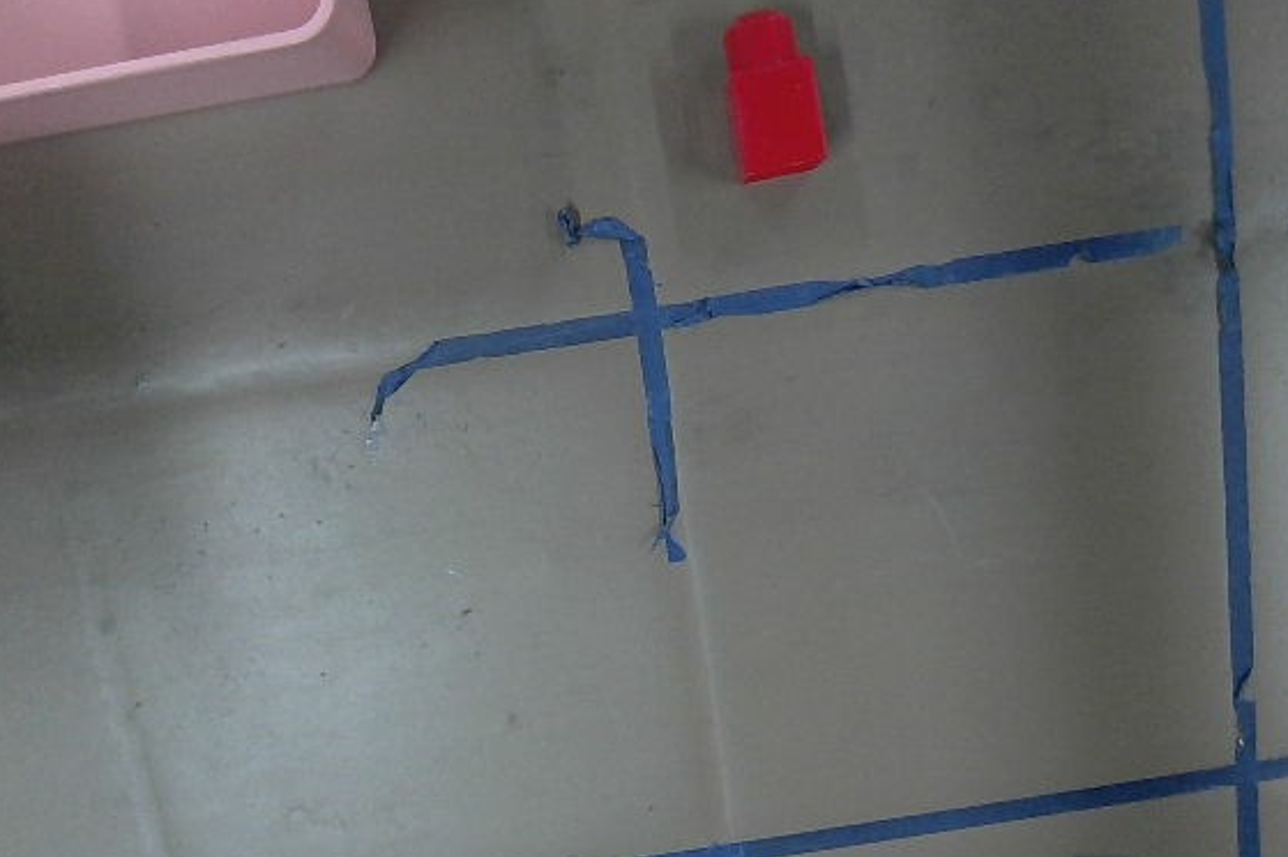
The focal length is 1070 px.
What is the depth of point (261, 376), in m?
0.436
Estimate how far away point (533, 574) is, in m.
0.457
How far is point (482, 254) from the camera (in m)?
0.429
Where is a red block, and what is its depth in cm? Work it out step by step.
Position in the image: (773, 77)
Opposite edges: (759, 12), (786, 174)
Size in pixels = √((786 − 759)² + (174 − 12)²) = 164 px
Actual size ≈ 6.0 cm
Depth = focal length × actual size ÷ size in pixels = 1070 × 6.0 ÷ 164 = 39.1 cm
